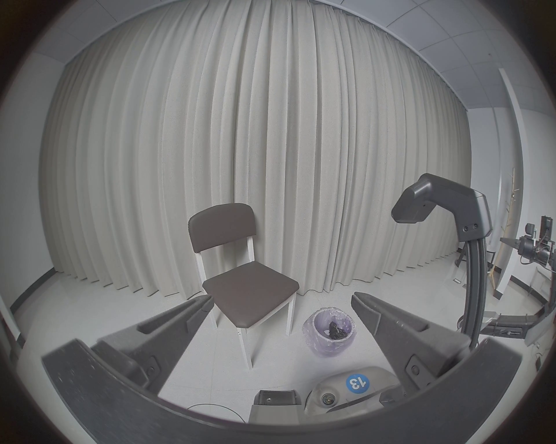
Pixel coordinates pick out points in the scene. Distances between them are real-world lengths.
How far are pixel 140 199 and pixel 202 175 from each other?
1.597ft

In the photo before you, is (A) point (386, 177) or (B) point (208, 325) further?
(A) point (386, 177)

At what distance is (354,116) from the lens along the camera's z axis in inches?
34.23

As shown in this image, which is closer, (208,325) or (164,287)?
(208,325)

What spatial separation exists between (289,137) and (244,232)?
661 mm

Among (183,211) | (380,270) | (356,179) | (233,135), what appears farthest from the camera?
(380,270)

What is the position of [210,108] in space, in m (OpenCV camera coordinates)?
(-0.445, -0.759, 0.786)

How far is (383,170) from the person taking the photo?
1046 mm

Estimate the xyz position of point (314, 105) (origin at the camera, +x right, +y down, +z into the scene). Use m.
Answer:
(0.245, -0.786, 0.828)

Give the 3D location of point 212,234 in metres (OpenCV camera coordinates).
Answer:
(-0.329, 0.060, 0.716)

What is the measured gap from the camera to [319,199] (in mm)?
1058

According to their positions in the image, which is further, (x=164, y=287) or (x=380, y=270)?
(x=380, y=270)

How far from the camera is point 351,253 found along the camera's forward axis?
3.949ft

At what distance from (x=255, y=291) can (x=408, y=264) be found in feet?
6.278

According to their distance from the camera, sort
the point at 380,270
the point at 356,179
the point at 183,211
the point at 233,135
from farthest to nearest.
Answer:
1. the point at 380,270
2. the point at 356,179
3. the point at 183,211
4. the point at 233,135

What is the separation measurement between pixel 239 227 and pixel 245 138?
21.66 inches

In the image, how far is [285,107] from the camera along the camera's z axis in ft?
2.617

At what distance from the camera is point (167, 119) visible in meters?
0.705

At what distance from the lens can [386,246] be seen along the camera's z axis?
1236 millimetres

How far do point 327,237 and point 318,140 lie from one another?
70.9 centimetres

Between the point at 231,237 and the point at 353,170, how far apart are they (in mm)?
962

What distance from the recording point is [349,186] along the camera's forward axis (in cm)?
100.7

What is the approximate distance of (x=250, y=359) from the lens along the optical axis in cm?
59.1
